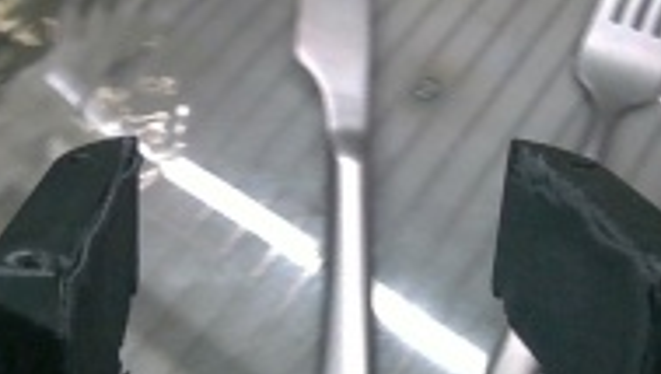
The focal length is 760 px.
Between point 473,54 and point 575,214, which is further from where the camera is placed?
point 473,54

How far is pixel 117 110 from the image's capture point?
20.9 centimetres

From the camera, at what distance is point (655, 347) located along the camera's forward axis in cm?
7.4

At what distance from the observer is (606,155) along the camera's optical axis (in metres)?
0.212

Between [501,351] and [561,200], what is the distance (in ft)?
0.336

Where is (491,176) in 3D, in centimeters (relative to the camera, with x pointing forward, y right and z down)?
(20.7, 4.2, -0.3)

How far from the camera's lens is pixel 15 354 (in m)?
0.068

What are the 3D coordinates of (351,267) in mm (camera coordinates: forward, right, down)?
(190, 5, 19)

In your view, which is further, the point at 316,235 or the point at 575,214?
the point at 316,235

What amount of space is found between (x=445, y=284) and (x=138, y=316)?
0.076 m

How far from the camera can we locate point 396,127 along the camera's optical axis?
0.694ft

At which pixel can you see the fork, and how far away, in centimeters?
[624, 47], 22.7 centimeters

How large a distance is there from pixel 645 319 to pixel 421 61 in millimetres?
155

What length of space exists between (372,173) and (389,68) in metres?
0.035

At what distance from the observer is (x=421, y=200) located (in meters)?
0.203

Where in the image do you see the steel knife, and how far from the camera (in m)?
(340,190), 0.199 m

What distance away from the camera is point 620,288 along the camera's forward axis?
7.7 cm

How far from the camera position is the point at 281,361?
0.183m

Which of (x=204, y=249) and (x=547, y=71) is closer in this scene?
(x=204, y=249)
